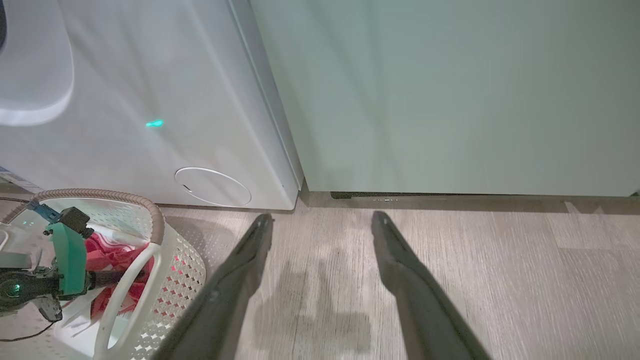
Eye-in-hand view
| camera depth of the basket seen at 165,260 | 11.0 inches |
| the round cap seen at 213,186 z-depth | 14.3 inches |
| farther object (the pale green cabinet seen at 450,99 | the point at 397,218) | The point at 397,218 |
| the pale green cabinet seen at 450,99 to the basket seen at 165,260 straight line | 13.2 inches |
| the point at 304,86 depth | 8.0 inches |
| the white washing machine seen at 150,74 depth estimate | 8.0 inches |
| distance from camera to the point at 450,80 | 7.2 inches |
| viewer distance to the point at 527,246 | 13.8 inches |
